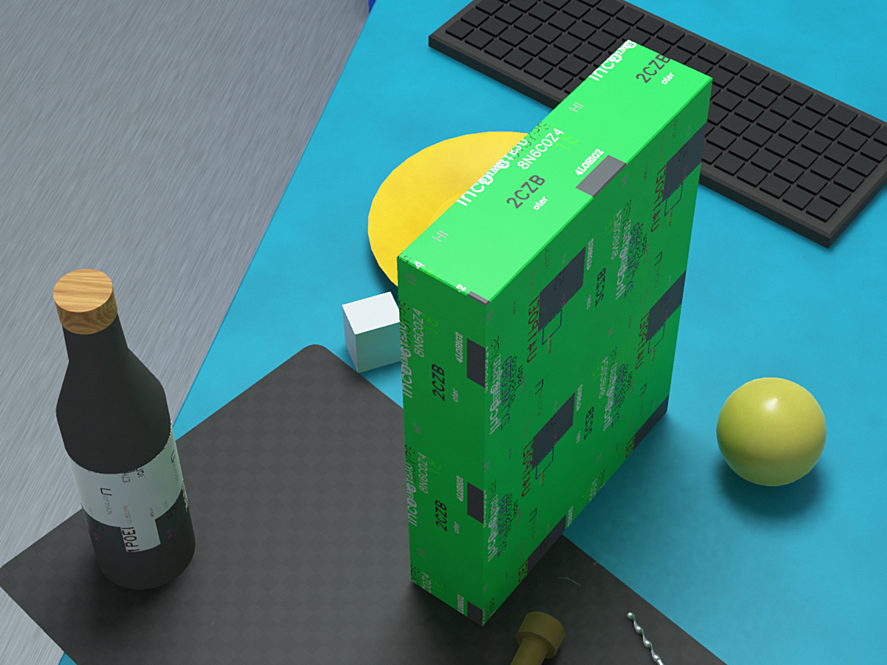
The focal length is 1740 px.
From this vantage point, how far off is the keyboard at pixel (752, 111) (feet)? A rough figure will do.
Roughly 4 ft.
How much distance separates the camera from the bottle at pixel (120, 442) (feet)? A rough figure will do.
Roughly 3 ft.
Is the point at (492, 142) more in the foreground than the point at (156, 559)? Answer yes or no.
No.
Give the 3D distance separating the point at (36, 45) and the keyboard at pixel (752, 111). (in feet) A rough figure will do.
Roughly 5 ft.
